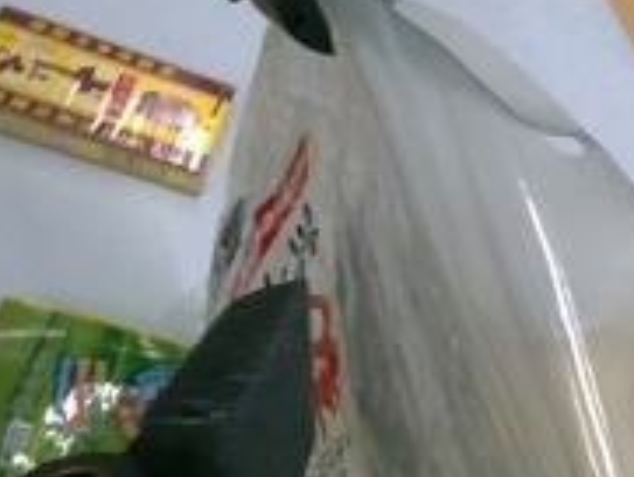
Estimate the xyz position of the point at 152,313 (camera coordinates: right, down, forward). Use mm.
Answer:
(-76, 37, 380)

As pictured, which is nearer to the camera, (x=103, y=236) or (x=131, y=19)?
(x=103, y=236)

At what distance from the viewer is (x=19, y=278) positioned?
37.7cm

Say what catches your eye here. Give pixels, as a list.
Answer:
- bag (460,303)

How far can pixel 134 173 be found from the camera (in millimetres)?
410

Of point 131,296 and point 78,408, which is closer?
point 78,408

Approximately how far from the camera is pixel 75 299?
1.234 ft

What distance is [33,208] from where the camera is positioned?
39.5 centimetres

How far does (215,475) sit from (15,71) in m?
0.372

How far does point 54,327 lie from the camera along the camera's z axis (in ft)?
1.126

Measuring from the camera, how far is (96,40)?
0.420 meters

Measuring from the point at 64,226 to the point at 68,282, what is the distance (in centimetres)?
3.0

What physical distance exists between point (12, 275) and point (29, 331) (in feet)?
0.157

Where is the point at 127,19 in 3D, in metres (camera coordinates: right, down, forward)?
(-0.104, -0.123, 0.462)

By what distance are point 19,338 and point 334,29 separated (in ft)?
0.776

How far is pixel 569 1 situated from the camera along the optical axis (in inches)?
21.65

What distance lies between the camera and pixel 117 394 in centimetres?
33.3

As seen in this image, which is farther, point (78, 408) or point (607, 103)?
point (607, 103)
